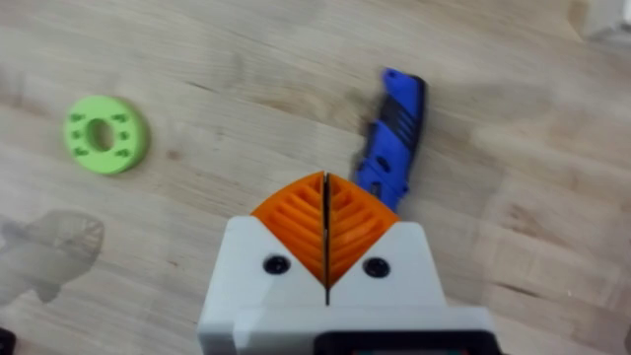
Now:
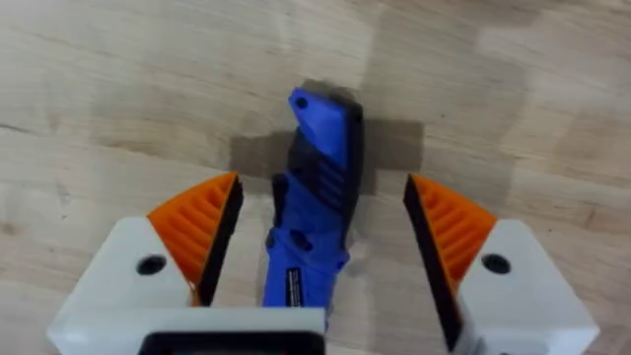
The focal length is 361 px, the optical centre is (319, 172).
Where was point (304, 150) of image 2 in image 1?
[391, 104]
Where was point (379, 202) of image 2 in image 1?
[430, 157]
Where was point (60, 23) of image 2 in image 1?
[250, 26]
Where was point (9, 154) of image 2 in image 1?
[192, 103]
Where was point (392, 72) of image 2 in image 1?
[445, 71]
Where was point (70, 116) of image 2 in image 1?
[239, 82]
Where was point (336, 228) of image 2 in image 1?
[404, 159]
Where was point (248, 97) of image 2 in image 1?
[354, 79]
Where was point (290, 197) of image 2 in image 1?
[378, 135]
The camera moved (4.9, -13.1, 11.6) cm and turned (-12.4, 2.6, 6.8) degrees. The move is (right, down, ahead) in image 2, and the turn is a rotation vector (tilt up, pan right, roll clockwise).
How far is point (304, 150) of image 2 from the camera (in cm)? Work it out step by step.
Same point in image 1: (391, 104)
Lens distortion: small
Without the rotation = (391, 104) rotated by (12.4, -2.6, -6.8) degrees = (365, 11)
Shift in y = 11 - 150 = -139 px
Pixels from centre = 11 - 172 = -161 px
Depth = (focal length × move down - pixels from centre × move ahead) / shift = (361 × (-13.1) - (-161) × 11.6) / (-139) = (-4729.1 - (-1867.6)) / (-139) = -2861.5 / (-139) = 20.6 cm
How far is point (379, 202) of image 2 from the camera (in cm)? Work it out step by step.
Same point in image 1: (430, 157)
Lens distortion: small
Without the rotation = (430, 157) rotated by (12.4, -2.6, -6.8) degrees = (409, 65)
Shift in y = 65 - 202 = -137 px
Pixels from centre = 65 - 172 = -107 px
Depth = (focal length × move down - pixels from centre × move ahead) / shift = (361 × (-13.1) - (-107) × 11.6) / (-137) = (-4729.1 - (-1241.2)) / (-137) = -3487.9 / (-137) = 25.5 cm
